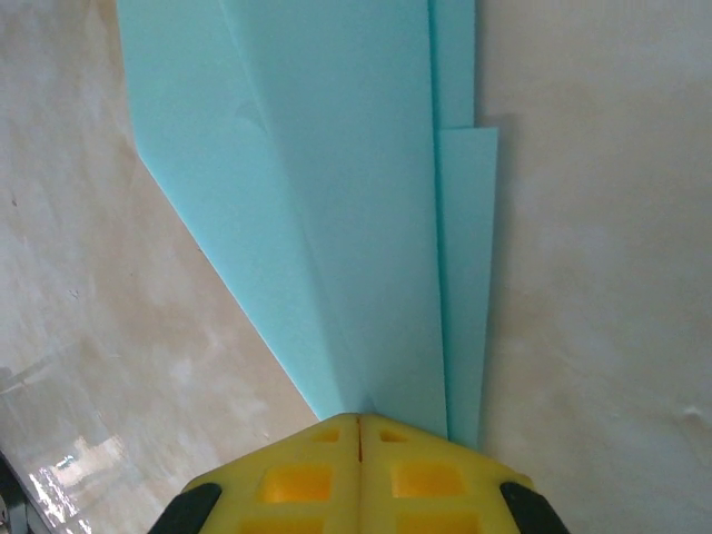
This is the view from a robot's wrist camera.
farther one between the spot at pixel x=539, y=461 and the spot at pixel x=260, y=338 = spot at pixel x=260, y=338
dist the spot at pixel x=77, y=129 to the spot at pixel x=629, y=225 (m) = 0.158
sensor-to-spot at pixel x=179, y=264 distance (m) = 0.122
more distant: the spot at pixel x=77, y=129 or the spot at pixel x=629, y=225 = spot at pixel x=77, y=129
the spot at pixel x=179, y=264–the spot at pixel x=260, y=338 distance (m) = 0.035
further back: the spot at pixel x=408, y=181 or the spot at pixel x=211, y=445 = spot at pixel x=211, y=445
